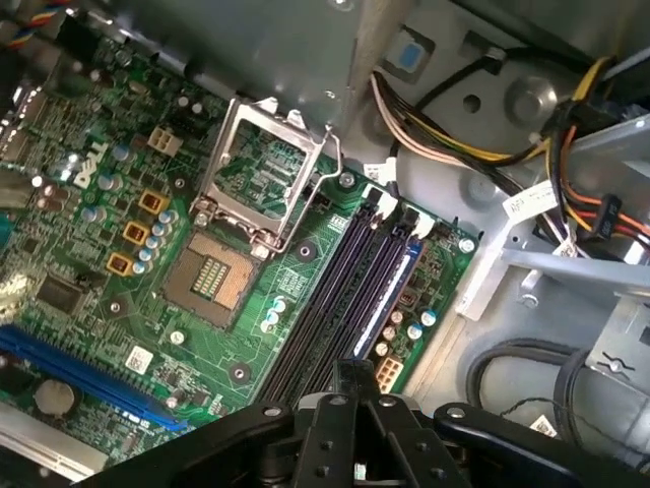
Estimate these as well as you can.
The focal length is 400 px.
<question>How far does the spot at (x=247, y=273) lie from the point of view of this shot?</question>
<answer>0.212 metres.</answer>
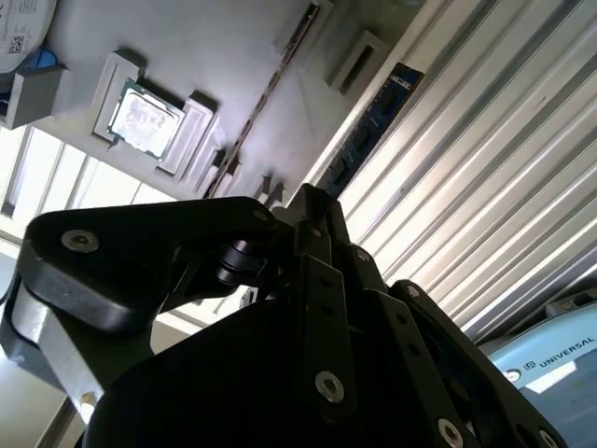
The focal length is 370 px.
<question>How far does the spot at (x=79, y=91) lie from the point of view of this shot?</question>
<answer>0.224 metres.</answer>
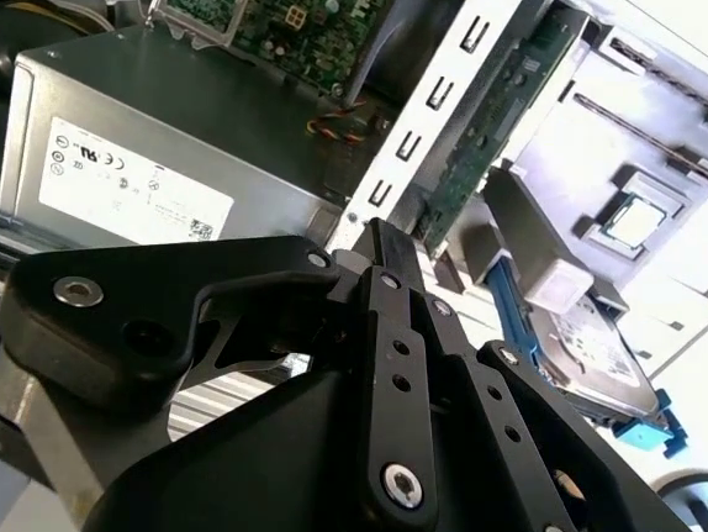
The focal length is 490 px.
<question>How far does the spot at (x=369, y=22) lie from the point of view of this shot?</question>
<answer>0.304 metres.</answer>
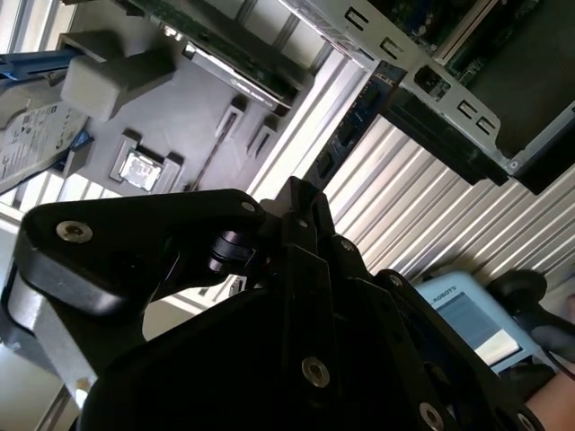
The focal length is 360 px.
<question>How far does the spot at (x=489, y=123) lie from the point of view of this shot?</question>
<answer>0.190 metres.</answer>
